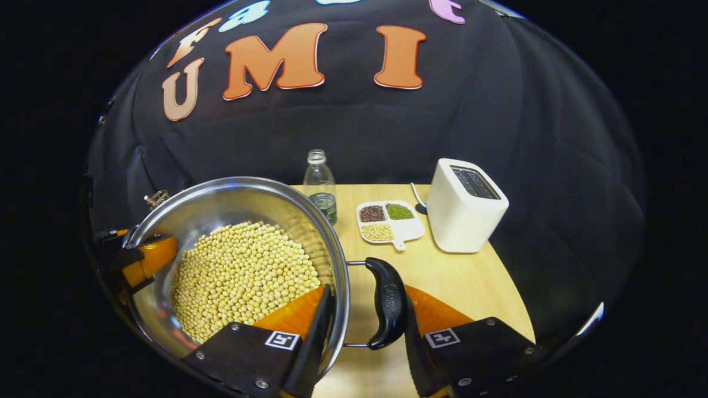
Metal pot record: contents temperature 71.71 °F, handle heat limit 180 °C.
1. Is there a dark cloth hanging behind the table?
Yes, a black cloth hangs behind it.
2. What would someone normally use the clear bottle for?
Holding liquids
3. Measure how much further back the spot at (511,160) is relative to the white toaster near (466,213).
0.252 m.
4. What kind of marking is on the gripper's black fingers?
Each finger has a square black-and-white tag that looks like a fiducial marker.
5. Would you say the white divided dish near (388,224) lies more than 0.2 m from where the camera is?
Yes.
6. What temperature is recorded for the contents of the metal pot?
71.71 °F
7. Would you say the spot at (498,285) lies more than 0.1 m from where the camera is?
Yes.
